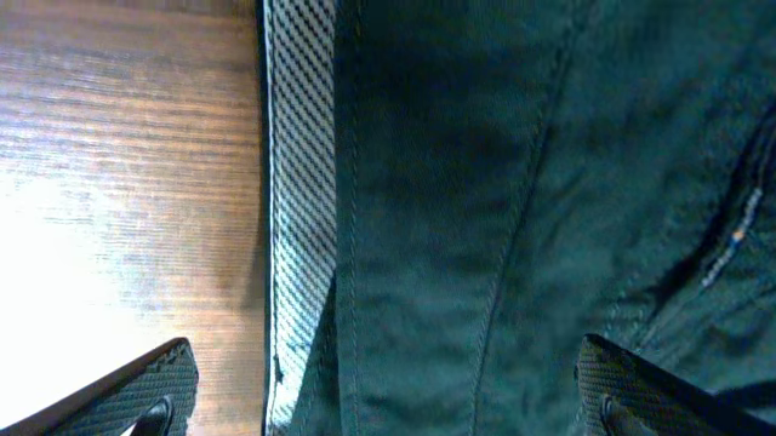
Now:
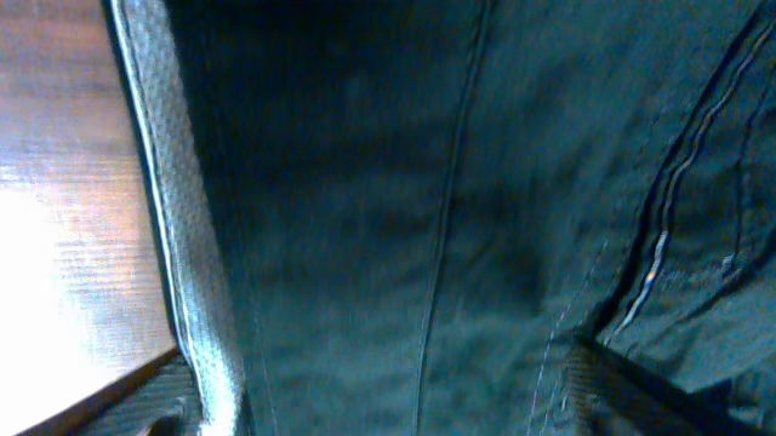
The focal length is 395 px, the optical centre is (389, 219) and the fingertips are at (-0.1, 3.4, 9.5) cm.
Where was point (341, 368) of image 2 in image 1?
[419, 295]
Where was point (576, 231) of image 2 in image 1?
[663, 177]
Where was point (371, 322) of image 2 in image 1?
[454, 248]
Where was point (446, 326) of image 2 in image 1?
[523, 265]
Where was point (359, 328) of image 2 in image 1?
[443, 252]
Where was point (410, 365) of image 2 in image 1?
[483, 302]
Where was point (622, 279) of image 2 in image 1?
[706, 235]
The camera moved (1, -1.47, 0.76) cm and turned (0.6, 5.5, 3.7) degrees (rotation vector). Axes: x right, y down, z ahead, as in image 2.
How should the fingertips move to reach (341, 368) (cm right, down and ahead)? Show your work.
Match in image 1: (419, 295)
Lens distortion: small
Without the rotation = (419, 295) rotated by (-0.6, -5.5, -3.7) degrees = (386, 298)
Shift in y = 298 − 368 = -70 px
Pixels from centre = 298 − 219 = 79 px
Depth = (focal length × move down − pixels from centre × move ahead) / shift = (395 × (-1.47) − 79 × 0.76) / (-70) = (-580.65 − 60.04) / (-70) = -640.69 / (-70) = 9.2 cm
Right of the camera = (x − centre x) × depth / focal length = (341 − 389) × 9.2 / 395 = -1.1 cm
Down from the camera = (y − centre y) × depth / focal length = (368 − 219) × 9.2 / 395 = 3.5 cm
From the fingertips = (right, down, depth) − fingertips = (-1.1, 3.5, 9.2) − (-0.1, 3.4, 9.5) = (-1.0, 0.1, -0.3) cm
Would the fingertips close on that exact spot? yes
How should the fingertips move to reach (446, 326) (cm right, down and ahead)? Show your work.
Match in image 1: (523, 265)
Lens distortion: small
Without the rotation = (523, 265) rotated by (-0.6, -5.5, -3.7) degrees = (485, 261)
Shift in y = 261 − 326 = -65 px
Pixels from centre = 261 − 219 = 42 px
Depth = (focal length × move down − pixels from centre × move ahead) / shift = (395 × (-1.47) − 42 × 0.76) / (-65) = (-580.65 − 31.92) / (-65) = -612.57 / (-65) = 9.4 cm
Right of the camera = (x − centre x) × depth / focal length = (446 − 389) × 9.4 / 395 = 1.4 cm
Down from the camera = (y − centre y) × depth / focal length = (326 − 219) × 9.4 / 395 = 2.5 cm
From the fingertips = (right, down, depth) − fingertips = (1.4, 2.5, 9.4) − (-0.1, 3.4, 9.5) = (1.5, -0.9, -0.1) cm
Would the fingertips close on that exact spot? yes
